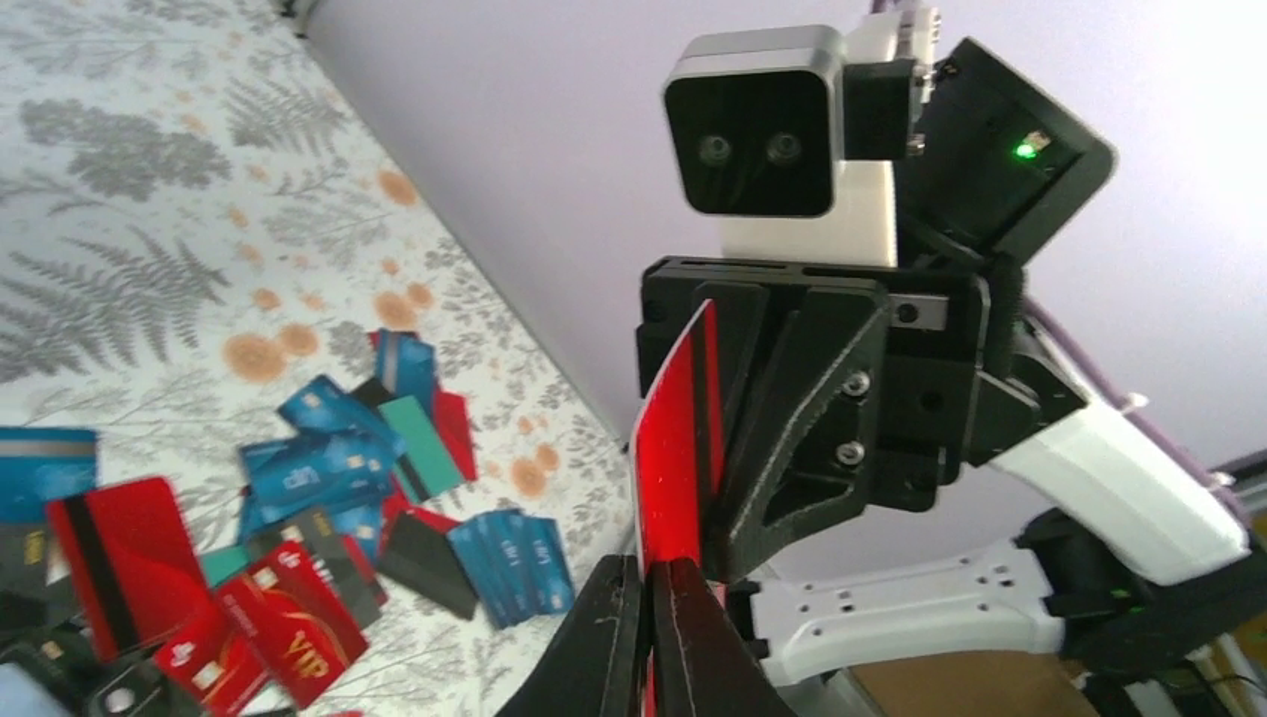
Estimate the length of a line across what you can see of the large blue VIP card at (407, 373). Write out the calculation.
Actual size ≈ 5.3 cm
Edge pixels: (375, 372), (435, 375)
Apparent size = √((435 - 375)² + (375 - 372)²) = 60 px
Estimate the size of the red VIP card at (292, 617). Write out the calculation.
Actual size ≈ 8.4 cm
Edge pixels: (254, 564), (336, 678)
Apparent size = √((336 - 254)² + (678 - 564)²) = 140 px
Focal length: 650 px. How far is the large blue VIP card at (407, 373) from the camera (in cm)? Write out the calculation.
Depth = focal length × actual size / apparent size = 650 × 5.3 / 60 = 57.4 cm
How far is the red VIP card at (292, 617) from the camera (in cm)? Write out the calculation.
Depth = focal length × actual size / apparent size = 650 × 8.4 / 140 = 39.0 cm
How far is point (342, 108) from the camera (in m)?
0.692
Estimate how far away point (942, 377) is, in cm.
18.3
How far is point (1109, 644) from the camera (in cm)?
38.3
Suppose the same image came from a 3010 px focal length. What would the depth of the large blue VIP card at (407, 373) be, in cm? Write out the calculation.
Depth = focal length × actual size / apparent size = 3010 × 5.3 / 60 = 265.9 cm
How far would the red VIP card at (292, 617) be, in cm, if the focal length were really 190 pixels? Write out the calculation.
Depth = focal length × actual size / apparent size = 190 × 8.4 / 140 = 11.4 cm
